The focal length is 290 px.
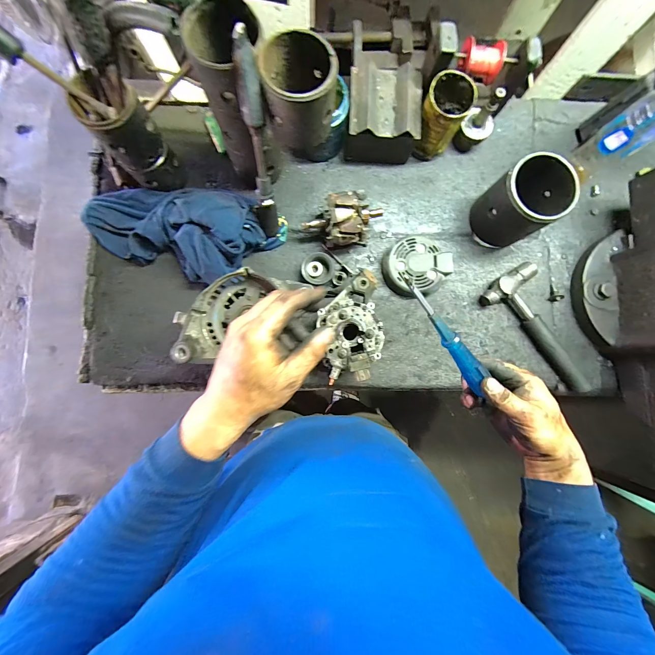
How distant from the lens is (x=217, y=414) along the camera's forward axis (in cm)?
26.0

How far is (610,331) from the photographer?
50.7cm

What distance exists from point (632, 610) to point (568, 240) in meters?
0.553

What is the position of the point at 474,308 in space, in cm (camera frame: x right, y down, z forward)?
(27.7, -3.5, 54.2)

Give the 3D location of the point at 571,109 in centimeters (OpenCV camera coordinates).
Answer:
(49.8, -44.5, 58.7)

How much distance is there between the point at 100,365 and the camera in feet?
1.661

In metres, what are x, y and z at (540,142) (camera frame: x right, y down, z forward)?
(0.431, -0.376, 0.584)

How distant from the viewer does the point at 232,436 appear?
26.2 centimetres

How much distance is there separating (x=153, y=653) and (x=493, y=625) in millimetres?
185

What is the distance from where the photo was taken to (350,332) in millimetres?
460

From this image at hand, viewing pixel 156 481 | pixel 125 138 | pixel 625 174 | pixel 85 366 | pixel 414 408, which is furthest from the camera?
pixel 414 408

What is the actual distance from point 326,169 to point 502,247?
37.1 cm

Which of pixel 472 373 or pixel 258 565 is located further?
pixel 472 373

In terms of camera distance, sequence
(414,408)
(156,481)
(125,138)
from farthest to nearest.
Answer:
1. (414,408)
2. (125,138)
3. (156,481)

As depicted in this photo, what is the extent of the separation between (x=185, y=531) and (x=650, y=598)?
180.3 cm

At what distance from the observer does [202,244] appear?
468mm

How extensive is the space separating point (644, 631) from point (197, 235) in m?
0.690

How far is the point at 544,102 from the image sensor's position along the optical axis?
22.83 inches

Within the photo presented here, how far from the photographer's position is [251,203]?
500 millimetres

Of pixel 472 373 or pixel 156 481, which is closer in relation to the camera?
pixel 156 481

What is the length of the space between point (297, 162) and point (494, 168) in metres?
0.386

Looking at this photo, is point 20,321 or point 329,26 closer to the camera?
point 329,26

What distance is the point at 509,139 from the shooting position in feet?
1.905
